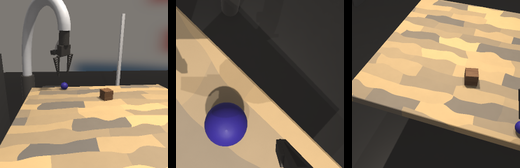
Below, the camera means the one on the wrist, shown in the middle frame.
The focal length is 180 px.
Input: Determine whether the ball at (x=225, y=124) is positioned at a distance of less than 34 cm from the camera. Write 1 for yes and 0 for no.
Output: 1
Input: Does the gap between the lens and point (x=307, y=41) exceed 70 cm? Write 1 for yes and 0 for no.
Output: 1
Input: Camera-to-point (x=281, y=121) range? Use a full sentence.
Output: The range from the camera to point (x=281, y=121) is 19.8 cm.
